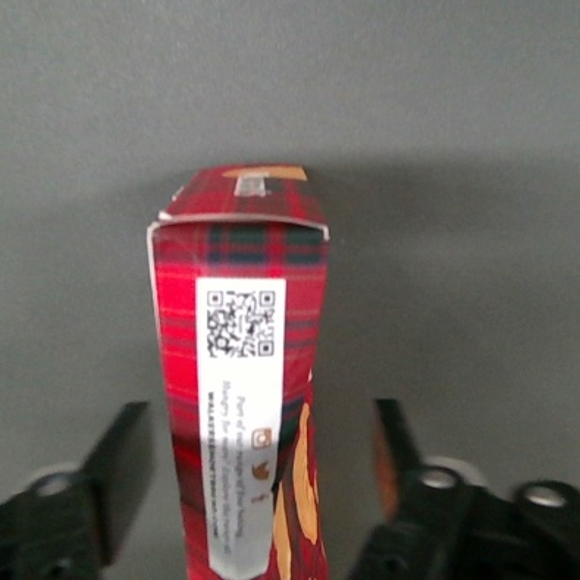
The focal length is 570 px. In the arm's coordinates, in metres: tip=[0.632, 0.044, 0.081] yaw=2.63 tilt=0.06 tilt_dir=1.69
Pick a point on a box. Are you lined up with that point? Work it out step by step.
Box: pixel (238, 245)
Spot straight below the gripper: (257, 417)
Error right in the image ≈ -0.001 m
Error up in the image ≈ 0.058 m
Image right, in the arm's axes = (cos(yaw), sin(yaw)) = (cos(2.63), sin(2.63)) = (-0.872, 0.490)
Image up, in the arm's axes = (-sin(yaw), cos(yaw)) = (-0.490, -0.872)
Move = error right * image right + error up * image up = -0.001 * (-0.872, 0.490) + 0.058 * (-0.490, -0.872) = (-0.028, -0.051) m
New position = tip + move = (0.632, 0.044) + (-0.028, -0.051) = (0.604, -0.007) m
Distance to move = sqrt((-0.028)^2 + (-0.051)^2) = 0.058 m
Lined up (within 0.02 m)? 0.058 >= 0.02, so no
